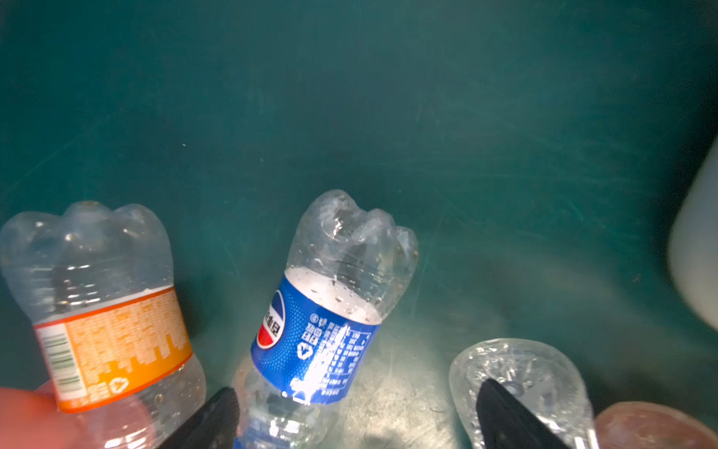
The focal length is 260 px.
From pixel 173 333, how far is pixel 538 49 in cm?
25.9

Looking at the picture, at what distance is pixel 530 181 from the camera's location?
16.4cm

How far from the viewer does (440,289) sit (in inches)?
6.53

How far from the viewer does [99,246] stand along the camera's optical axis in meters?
0.117

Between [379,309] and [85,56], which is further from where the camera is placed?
[85,56]

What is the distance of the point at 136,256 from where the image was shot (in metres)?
0.127

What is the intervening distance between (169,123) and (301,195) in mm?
93

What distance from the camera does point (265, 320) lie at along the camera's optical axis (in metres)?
0.123

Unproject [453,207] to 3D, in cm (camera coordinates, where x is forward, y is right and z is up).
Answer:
(16.4, 5.9, 0.9)

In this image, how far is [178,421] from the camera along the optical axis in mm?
129

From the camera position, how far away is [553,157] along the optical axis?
164 mm

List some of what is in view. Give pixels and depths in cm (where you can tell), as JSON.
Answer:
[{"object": "clear blue-labelled bottle", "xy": [321, 314]}, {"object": "orange-labelled bottle", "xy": [105, 326], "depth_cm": 11.2}]

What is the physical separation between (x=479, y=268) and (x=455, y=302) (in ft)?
0.083

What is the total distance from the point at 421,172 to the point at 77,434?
222 millimetres

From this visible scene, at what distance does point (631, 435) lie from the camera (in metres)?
0.144

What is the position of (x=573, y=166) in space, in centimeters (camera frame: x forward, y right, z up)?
(16.4, 13.1, 3.3)

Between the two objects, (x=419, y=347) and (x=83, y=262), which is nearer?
(x=83, y=262)
